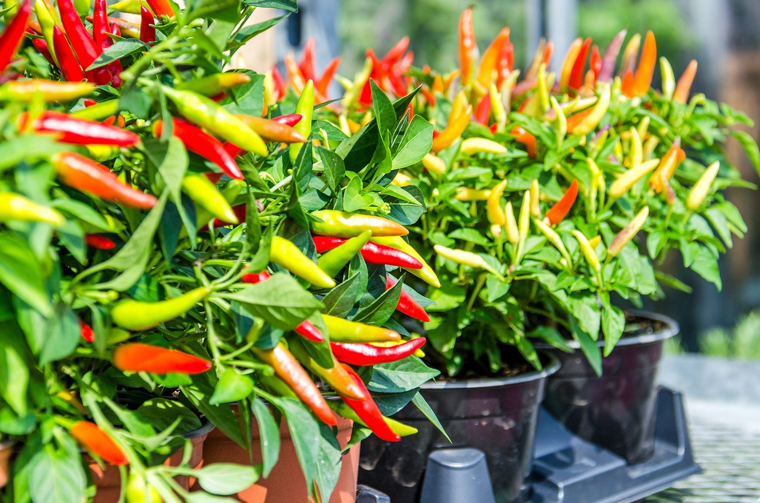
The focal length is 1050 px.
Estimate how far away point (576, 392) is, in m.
0.88
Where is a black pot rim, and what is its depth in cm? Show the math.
Location: (634, 339)
Edges: (535, 347), (678, 324)
Apparent size = √((678 − 535)² + (347 − 324)²) = 145 px
Actual size ≈ 12.4 cm
Depth = focal length × actual size ÷ apparent size = 1050 × 12.4 ÷ 145 = 89.8 cm
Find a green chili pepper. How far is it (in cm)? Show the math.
Location: (216, 120)
Edges: (163, 86), (268, 152)
Apparent size = √((268 − 163)² + (152 − 86)²) = 124 px
Actual size ≈ 5.1 cm
Depth = focal length × actual size ÷ apparent size = 1050 × 5.1 ÷ 124 = 43.2 cm
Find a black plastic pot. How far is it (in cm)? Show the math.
Location: (613, 391)
Edges: (583, 438), (660, 315)
Apparent size = √((660 − 583)² + (438 − 315)²) = 145 px
Actual size ≈ 12.3 cm
Depth = focal length × actual size ÷ apparent size = 1050 × 12.3 ÷ 145 = 89.1 cm
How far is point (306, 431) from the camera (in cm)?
44.4
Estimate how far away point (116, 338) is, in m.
0.44
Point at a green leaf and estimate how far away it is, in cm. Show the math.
Location: (226, 477)
Edges: (197, 479), (258, 476)
Apparent size = √((258 − 197)² + (479 − 476)²) = 61 px
Actual size ≈ 2.6 cm
Depth = focal length × actual size ÷ apparent size = 1050 × 2.6 ÷ 61 = 44.8 cm
